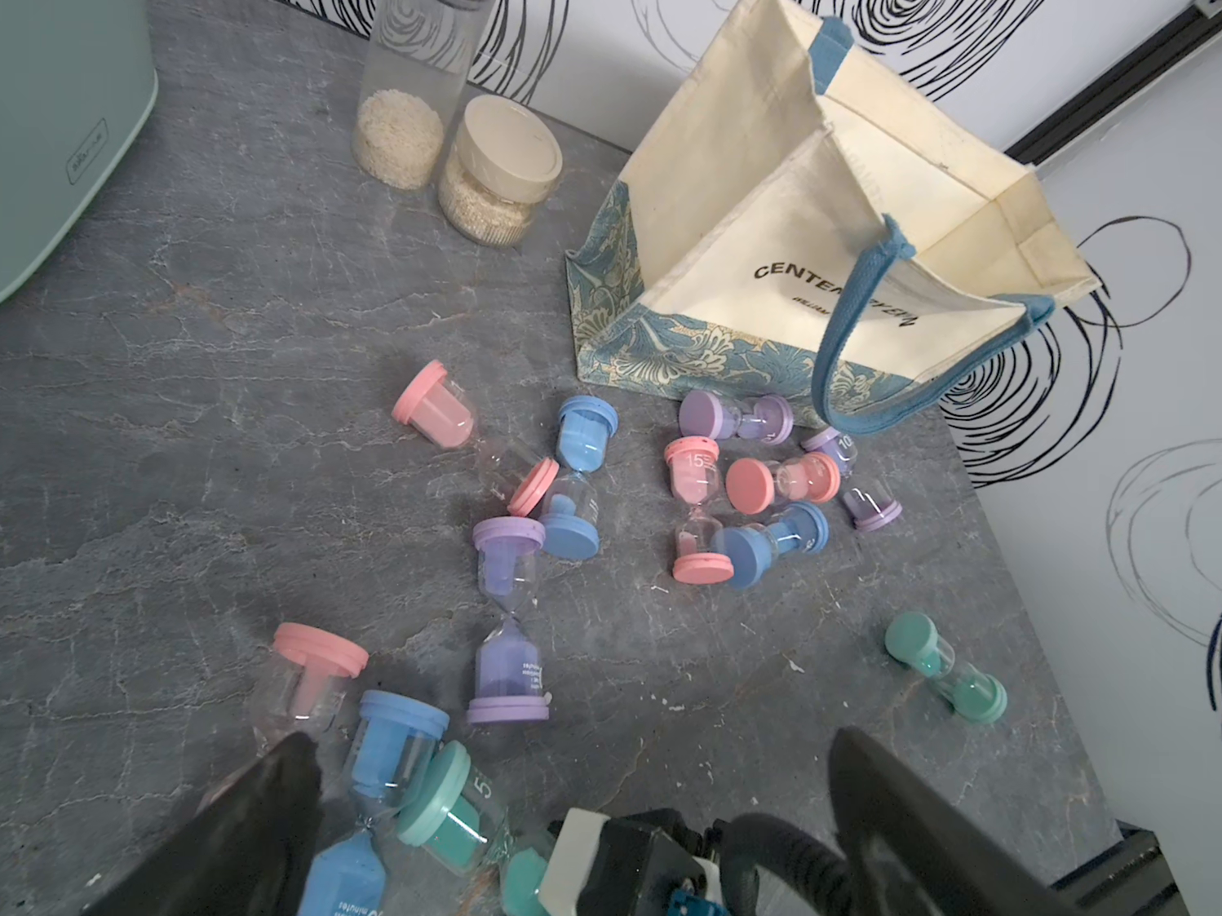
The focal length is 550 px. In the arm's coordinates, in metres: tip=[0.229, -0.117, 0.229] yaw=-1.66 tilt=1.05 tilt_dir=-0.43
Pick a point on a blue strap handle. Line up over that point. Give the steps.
Blue strap handle: at (889, 250)
Spot straight below the gripper: (347, 748)
Offset right in the picture ≈ 0.207 m
Offset up in the picture ≈ 0.223 m
Picture right, in the arm's axes = (cos(yaw), sin(yaw)) = (cos(-1.66), sin(-1.66)) = (-0.089, -0.996)
Picture up, in the arm's axes = (-sin(yaw), cos(yaw)) = (0.996, -0.089)
Move = offset right * picture right + offset up * picture up = 0.207 * (-0.089, -0.996) + 0.223 * (0.996, -0.089) = (0.204, -0.226) m
Target = tip + move = (0.229, -0.117) + (0.204, -0.226) = (0.433, -0.343) m
Length of the move = sqrt(0.204^2 + (-0.226)^2) = 0.304 m
Lined up before the move (within 0.02 m)? 0.304 >= 0.02, so no
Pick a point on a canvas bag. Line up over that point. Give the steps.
Canvas bag: at (824, 250)
Spot straight below the gripper: (347, 748)
Offset right in the picture ≈ 0.211 m
Offset up in the picture ≈ 0.258 m
Picture right, in the arm's axes = (cos(yaw), sin(yaw)) = (cos(-1.66), sin(-1.66)) = (-0.089, -0.996)
Picture up, in the arm's axes = (-sin(yaw), cos(yaw)) = (0.996, -0.089)
Move = offset right * picture right + offset up * picture up = 0.211 * (-0.089, -0.996) + 0.258 * (0.996, -0.089) = (0.238, -0.233) m
Target = tip + move = (0.229, -0.117) + (0.238, -0.233) = (0.467, -0.350) m
Length of the move = sqrt(0.238^2 + (-0.233)^2) = 0.333 m
Lined up before the move (within 0.02 m)? 0.333 >= 0.02, so no
